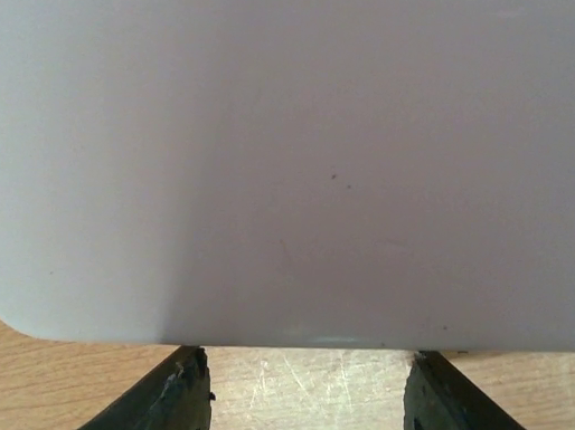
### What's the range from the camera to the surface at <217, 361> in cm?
Around 11.5 cm.

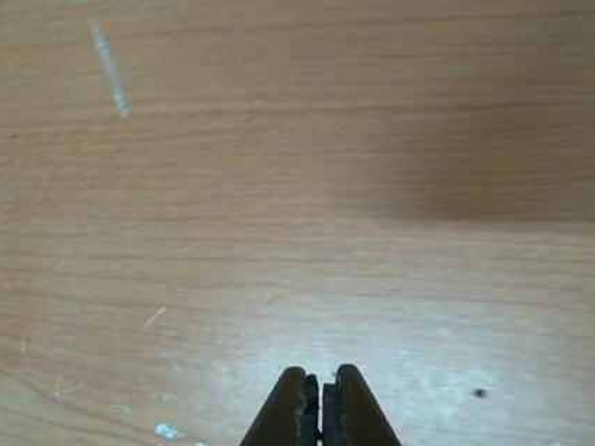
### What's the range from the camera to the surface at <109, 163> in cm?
Around 14.4 cm.

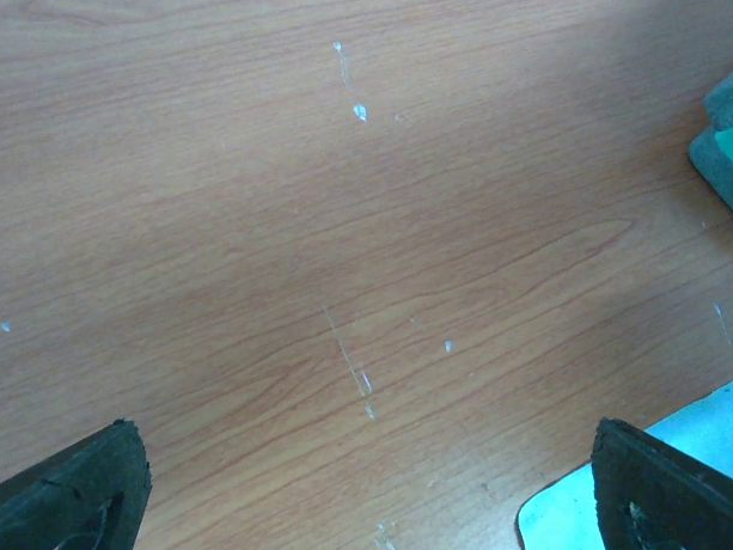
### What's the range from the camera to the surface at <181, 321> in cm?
Around 17.2 cm.

